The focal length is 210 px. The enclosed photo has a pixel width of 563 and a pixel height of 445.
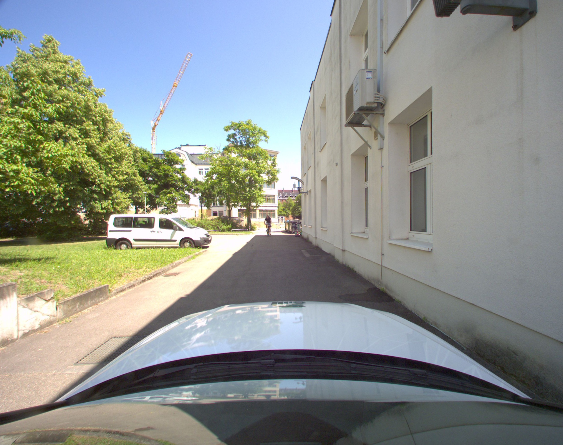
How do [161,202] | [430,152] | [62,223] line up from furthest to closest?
[161,202] > [62,223] > [430,152]

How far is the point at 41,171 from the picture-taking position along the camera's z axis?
4.50m

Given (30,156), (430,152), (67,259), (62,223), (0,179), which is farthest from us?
(62,223)

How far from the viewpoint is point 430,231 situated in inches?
118

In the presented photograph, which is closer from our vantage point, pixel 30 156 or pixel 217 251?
pixel 30 156

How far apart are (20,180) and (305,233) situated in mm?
13335

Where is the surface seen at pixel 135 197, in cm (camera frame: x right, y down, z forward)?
(-1654, -255, 2323)

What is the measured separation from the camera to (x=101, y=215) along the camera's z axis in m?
15.5

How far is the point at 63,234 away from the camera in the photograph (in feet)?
47.8

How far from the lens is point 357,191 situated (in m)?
6.21

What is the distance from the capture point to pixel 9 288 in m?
2.72

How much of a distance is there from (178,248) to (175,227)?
4.22ft

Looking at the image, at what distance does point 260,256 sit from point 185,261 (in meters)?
2.82

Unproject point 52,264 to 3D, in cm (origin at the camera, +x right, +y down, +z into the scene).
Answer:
(-588, 109, 532)

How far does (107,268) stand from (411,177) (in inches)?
312

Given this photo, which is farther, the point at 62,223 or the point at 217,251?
the point at 62,223

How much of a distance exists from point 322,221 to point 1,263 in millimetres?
10000

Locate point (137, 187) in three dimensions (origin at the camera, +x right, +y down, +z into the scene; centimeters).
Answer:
(-1626, -367, 2319)

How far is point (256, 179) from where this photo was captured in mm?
26338

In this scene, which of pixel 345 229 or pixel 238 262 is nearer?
pixel 345 229

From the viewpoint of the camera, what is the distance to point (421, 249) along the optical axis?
3.09m

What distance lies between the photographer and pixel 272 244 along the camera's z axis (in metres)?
12.8

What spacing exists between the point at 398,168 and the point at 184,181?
1085 inches
